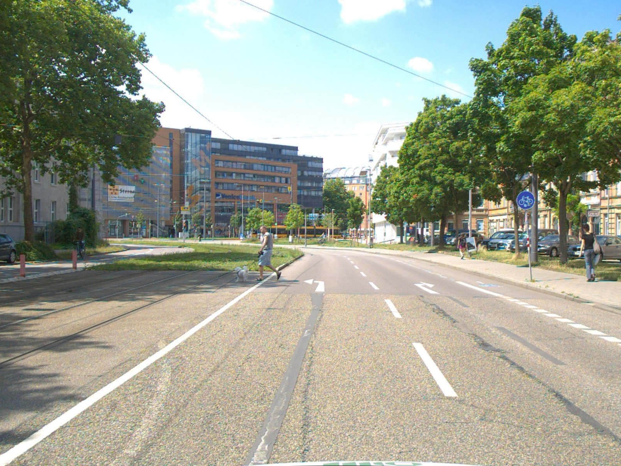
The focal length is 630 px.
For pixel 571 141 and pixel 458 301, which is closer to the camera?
pixel 458 301

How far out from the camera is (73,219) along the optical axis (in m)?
51.2

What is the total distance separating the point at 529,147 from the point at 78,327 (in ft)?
76.2

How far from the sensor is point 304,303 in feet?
44.9

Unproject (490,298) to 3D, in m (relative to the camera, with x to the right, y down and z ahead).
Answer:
(4.53, 1.57, 15.65)

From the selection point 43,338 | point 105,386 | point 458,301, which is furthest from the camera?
point 458,301

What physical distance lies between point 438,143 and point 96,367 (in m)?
44.0

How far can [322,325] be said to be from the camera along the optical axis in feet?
34.8

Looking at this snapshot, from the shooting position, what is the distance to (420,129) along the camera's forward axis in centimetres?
5180

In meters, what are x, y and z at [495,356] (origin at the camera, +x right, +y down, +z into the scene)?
(2.41, 1.54, 8.10)

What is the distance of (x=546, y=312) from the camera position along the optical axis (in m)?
12.9

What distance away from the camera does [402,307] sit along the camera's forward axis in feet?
43.7

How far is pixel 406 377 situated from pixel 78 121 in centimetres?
2866

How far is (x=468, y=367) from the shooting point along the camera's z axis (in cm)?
745

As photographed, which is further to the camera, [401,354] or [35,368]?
[401,354]

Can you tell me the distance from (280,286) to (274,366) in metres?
10.6

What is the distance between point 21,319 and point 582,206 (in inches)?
2371

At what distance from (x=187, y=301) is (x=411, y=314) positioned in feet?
16.5

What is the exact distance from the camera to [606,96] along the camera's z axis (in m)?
20.3

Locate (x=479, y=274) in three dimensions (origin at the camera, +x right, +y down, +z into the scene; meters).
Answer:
(7.16, 1.68, 26.16)

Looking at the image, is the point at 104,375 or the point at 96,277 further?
the point at 96,277

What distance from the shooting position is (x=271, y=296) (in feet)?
49.5

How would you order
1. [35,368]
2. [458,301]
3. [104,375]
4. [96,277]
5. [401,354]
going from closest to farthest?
[104,375]
[35,368]
[401,354]
[458,301]
[96,277]
